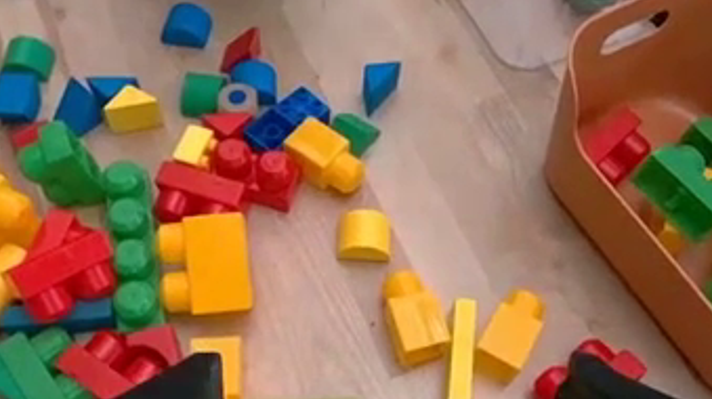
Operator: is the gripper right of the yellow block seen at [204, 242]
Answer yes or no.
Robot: yes
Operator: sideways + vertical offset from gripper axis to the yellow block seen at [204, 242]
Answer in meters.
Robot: left 0.096 m, down 0.092 m
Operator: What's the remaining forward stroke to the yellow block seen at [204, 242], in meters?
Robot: 0.331 m
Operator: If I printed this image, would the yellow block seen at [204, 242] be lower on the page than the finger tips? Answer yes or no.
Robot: no
